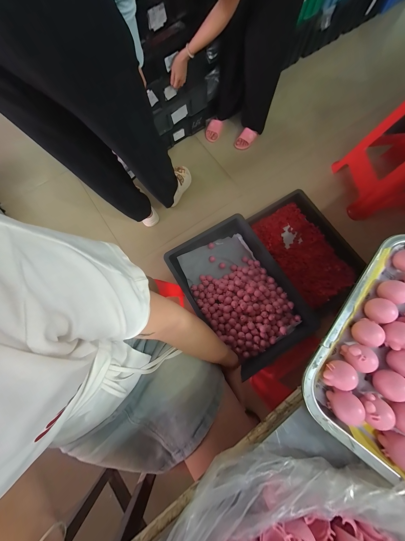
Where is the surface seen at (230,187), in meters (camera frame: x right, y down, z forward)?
(0.168, -0.497, 1.118)

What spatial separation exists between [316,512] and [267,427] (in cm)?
6.7

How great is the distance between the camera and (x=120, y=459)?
357 millimetres

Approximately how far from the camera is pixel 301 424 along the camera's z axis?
0.213 m

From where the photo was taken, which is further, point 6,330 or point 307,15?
point 307,15

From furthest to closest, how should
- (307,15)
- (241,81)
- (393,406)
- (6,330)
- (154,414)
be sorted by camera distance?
(307,15) → (241,81) → (154,414) → (393,406) → (6,330)

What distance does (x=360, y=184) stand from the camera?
3.547 feet

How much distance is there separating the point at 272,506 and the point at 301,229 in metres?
1.107

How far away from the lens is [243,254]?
2.988 feet

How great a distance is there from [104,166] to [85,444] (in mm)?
855

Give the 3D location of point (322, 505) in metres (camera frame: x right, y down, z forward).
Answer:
(0.106, 0.208, 0.165)

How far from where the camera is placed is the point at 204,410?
0.350m

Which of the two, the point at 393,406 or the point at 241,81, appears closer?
the point at 393,406

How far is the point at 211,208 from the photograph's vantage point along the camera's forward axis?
3.655 ft

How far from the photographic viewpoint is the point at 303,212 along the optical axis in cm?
103.8

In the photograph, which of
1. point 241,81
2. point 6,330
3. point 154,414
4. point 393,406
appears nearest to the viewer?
point 6,330

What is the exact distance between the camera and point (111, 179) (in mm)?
802

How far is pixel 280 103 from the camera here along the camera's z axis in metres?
1.211

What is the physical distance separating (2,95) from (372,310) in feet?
2.664

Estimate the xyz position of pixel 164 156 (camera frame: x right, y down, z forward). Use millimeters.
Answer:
(-170, -510, 834)

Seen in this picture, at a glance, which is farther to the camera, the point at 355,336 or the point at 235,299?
the point at 235,299

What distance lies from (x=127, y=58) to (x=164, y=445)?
922 millimetres

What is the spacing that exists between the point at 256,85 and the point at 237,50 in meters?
0.186
